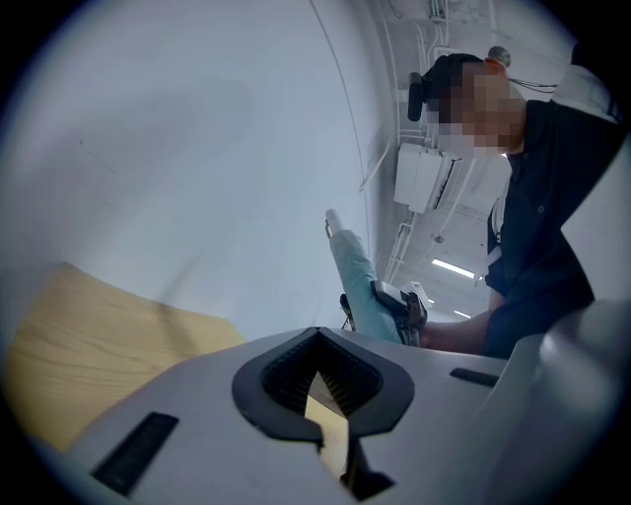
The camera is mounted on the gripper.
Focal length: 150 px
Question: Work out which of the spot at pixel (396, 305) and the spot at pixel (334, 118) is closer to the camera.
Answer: The spot at pixel (396, 305)

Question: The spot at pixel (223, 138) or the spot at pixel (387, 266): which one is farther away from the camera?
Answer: The spot at pixel (387, 266)

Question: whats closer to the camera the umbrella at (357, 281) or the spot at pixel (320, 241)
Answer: The umbrella at (357, 281)

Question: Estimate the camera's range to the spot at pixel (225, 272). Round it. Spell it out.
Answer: Forty-nine centimetres

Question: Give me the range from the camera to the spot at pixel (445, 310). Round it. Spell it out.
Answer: Five hundred sixty centimetres

